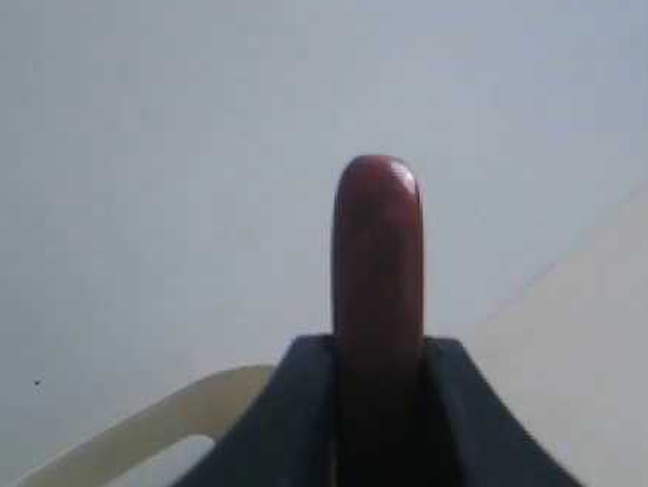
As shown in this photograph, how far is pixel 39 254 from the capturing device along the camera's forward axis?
34.0cm

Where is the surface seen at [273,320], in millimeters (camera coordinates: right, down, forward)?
(-29, 44, 432)

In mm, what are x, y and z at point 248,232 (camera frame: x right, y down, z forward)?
(-41, -6, 403)

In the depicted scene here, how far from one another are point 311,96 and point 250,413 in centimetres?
32.4

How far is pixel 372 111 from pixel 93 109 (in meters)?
0.163

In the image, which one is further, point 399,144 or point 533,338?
point 533,338

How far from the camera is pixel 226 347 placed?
16.43 inches

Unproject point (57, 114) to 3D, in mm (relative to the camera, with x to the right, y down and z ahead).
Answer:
(-114, -56, 325)

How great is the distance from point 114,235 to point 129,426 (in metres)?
0.088

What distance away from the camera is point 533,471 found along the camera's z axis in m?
0.079

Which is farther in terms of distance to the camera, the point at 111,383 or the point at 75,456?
the point at 111,383

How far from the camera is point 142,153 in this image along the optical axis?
0.354 metres

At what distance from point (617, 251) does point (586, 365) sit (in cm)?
12.9

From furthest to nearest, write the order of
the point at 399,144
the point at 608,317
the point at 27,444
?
the point at 608,317 > the point at 399,144 > the point at 27,444

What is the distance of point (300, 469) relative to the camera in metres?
0.080

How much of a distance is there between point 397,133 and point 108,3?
190mm

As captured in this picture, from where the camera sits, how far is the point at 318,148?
1.359 ft

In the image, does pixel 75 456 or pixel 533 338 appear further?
pixel 533 338

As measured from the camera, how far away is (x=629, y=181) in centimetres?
62.2

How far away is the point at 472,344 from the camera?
0.538m

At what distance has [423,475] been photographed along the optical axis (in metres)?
0.107

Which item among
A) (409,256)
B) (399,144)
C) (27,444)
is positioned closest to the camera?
(409,256)

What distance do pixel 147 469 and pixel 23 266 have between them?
4.75 inches
